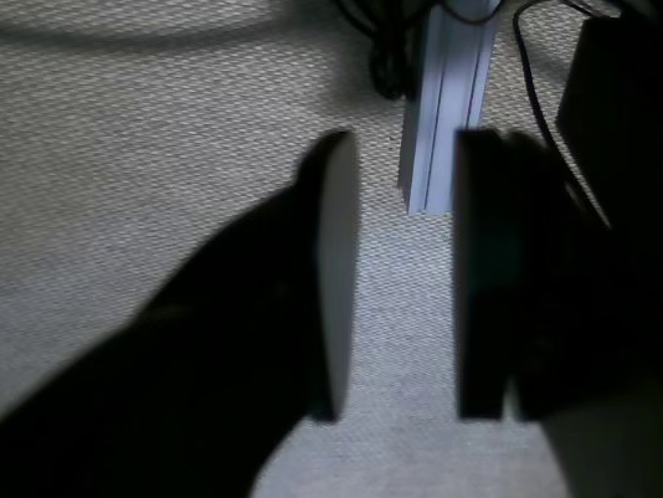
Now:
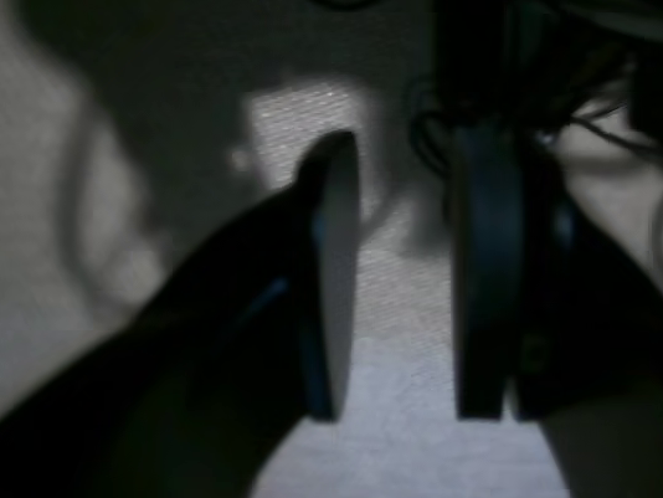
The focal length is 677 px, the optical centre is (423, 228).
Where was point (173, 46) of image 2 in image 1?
out of view
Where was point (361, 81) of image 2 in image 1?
out of view
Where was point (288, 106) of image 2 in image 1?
out of view
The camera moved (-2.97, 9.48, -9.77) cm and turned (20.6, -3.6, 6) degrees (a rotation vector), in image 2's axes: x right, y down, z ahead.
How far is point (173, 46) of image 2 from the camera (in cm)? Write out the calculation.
In image 1: out of view, so can't triangulate
Depth by eye: about 55.7 cm
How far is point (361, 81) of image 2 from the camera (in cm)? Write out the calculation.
In image 1: out of view, so can't triangulate
Depth by eye: about 58.0 cm
